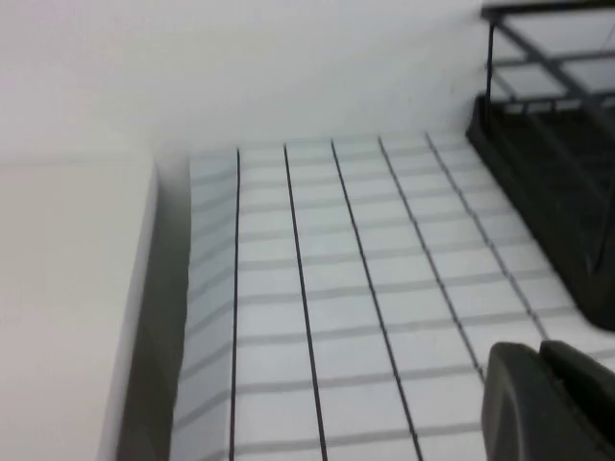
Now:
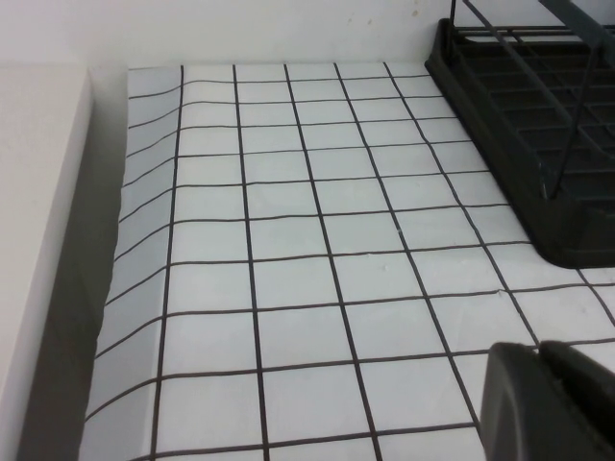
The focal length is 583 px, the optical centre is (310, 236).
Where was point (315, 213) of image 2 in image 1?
[367, 286]
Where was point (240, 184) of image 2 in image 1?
[296, 262]
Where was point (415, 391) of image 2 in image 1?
out of view
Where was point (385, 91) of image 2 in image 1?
[429, 163]
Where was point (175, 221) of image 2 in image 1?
[238, 298]
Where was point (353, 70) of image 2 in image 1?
[396, 143]
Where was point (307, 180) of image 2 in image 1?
[358, 254]
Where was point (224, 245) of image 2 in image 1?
[284, 320]
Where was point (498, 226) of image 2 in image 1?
[545, 294]
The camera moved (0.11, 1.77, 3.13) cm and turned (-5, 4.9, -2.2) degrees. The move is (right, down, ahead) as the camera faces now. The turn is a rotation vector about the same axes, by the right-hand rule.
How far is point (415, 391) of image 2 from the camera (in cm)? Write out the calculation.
In image 1: out of view, so can't triangulate
Depth ≈ 31.0 cm
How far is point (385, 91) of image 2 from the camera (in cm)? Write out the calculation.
In image 1: (429, 163)
Lens distortion: small
With the camera's turn undone = (429, 163) rotated by (5, -4.9, 2.2) degrees = (383, 116)
Parallax in y = 116 − 91 = 25 px
Pixels from centre = 116 − 236 = -120 px
Depth = (focal length × move down − pixels from centre × move ahead) ÷ parallax = (583 × 1.77 − (-120) × 3.13) ÷ 25 = (1031.91 − (-375.6)) ÷ 25 = 1407.51 ÷ 25 = 56.3 cm
